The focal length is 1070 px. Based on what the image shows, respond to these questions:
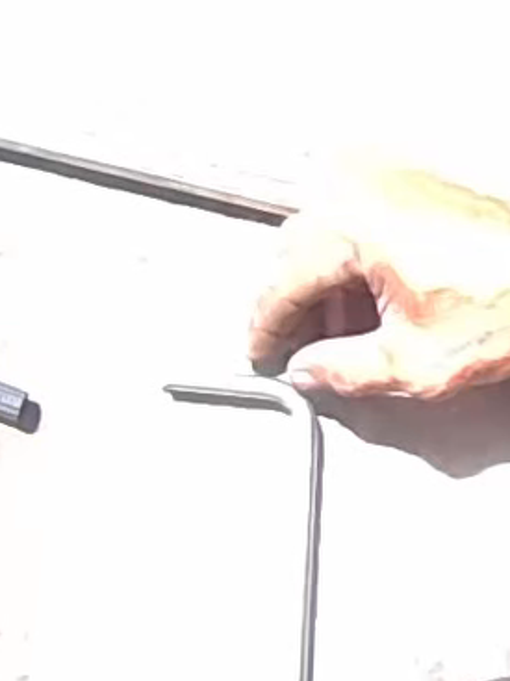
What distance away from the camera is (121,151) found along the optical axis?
1.478 ft

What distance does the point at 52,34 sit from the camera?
0.463 metres

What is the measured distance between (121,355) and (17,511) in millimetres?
76

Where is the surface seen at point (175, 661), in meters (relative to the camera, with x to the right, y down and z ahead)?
(-0.032, 0.126, 0.433)

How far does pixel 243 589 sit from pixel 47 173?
192 mm

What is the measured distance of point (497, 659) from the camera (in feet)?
1.463

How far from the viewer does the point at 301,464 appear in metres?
0.452

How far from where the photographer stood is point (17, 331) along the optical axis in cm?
44.6

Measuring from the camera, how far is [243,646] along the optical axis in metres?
0.437

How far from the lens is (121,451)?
0.445 m

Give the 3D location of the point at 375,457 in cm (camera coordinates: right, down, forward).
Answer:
(4.9, 4.8, 45.6)

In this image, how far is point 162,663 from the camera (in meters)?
0.432

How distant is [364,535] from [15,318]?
170 mm

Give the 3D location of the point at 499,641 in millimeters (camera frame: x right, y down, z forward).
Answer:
(96, 118, 448)

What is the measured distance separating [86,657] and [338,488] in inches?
4.80

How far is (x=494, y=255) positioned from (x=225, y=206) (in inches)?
4.86

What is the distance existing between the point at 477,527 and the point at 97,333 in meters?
0.175

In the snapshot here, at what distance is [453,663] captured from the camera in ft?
1.452
